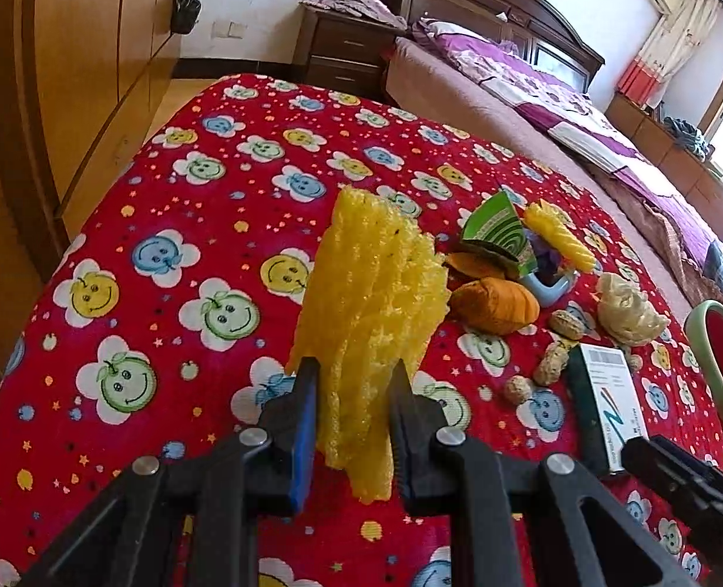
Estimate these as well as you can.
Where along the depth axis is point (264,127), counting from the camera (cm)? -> about 29.0 cm
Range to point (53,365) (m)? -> about 0.116 m
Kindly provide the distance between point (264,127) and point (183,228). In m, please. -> about 0.151 m
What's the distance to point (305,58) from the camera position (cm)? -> about 143.2 cm
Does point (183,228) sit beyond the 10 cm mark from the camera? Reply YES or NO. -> YES
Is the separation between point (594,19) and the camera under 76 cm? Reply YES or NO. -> NO
